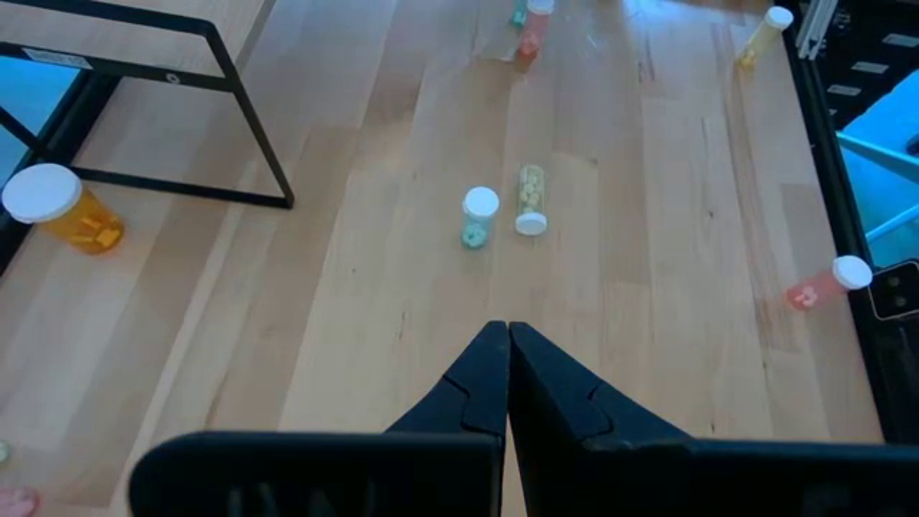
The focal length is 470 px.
If the yellowish bottle @ (49, 201) gets towed away from the middle of the image, which side goes last, left or right? right
If the robot finishes with the pink-red bottle @ (847, 275) and moves on to the yellowish bottle @ (49, 201), is its sideways motion in the image to the left or right? left
